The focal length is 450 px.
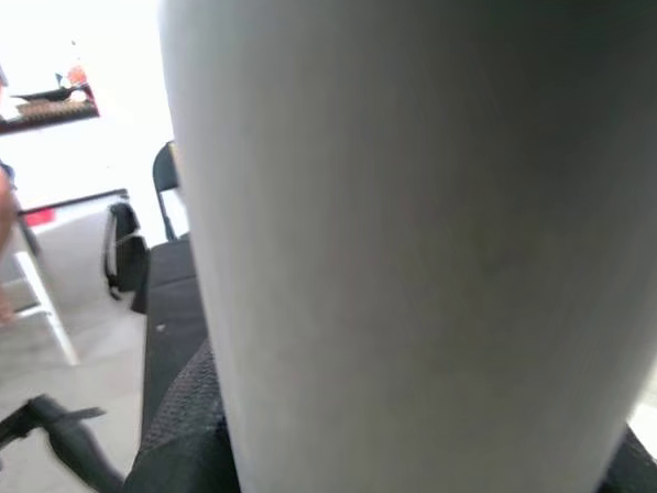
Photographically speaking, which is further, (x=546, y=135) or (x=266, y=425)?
(x=266, y=425)

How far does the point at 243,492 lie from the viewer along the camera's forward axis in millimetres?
67

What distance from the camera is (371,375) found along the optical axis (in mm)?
53

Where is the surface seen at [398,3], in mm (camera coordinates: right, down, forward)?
(6, -21, 38)

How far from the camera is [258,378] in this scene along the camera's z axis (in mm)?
59

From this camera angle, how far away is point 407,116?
0.136 ft

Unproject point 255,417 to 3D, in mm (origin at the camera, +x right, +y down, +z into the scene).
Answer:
(-10, 24, 62)

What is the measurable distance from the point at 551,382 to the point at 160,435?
5.3cm

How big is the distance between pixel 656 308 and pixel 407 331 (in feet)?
0.10

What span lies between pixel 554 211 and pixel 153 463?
0.06 m

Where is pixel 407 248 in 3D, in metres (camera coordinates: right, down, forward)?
(0.008, 0.000, 0.045)

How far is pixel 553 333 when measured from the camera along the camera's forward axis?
49 mm

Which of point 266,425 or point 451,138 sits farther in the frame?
point 266,425

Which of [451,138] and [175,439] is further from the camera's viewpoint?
[175,439]

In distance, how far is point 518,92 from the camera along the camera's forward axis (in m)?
0.04

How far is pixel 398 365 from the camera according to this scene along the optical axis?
5.1 centimetres

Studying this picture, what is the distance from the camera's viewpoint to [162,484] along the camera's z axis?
0.200ft

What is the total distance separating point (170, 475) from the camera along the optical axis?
6.2cm

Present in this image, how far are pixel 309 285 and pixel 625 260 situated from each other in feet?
0.11

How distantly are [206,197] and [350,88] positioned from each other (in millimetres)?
22
